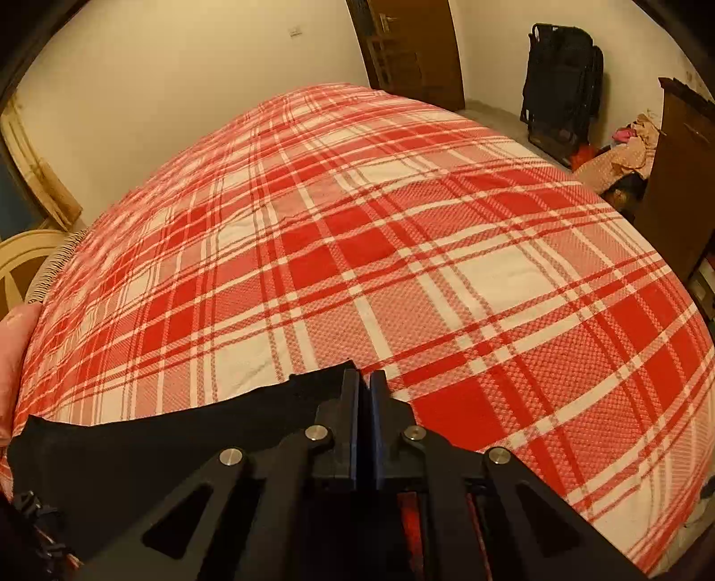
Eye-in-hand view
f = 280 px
1. How much distance separates the camera from the plaid bed near (402, 224) in cm? Round it.
20 cm
2. How much distance separates the camera from the pants near (157, 447) in cm? Round it.
12 cm
3. How much distance separates the camera from the point at (439, 261) in cm? Round it.
17 cm
